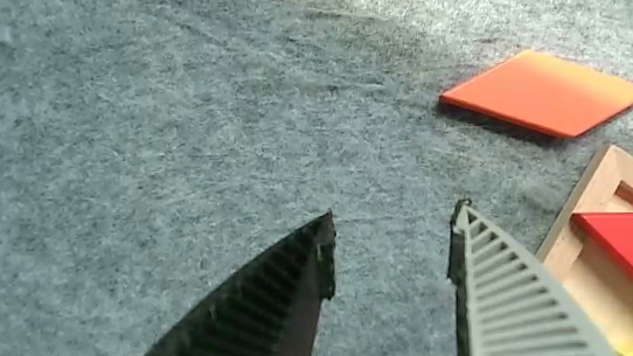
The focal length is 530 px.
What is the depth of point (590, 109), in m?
0.18
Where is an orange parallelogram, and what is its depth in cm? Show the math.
Position in the image: (545, 92)
Edges: (534, 130), (557, 57)
Span in the image = sqrt((557 - 534)**2 + (130 - 57)**2) = 77 px
Physical span ~ 2.6 cm
Depth = focal length * physical span / span in the image = 530 * 2.6 / 77 = 17.9 cm
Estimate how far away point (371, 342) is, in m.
0.18
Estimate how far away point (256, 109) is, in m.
0.18
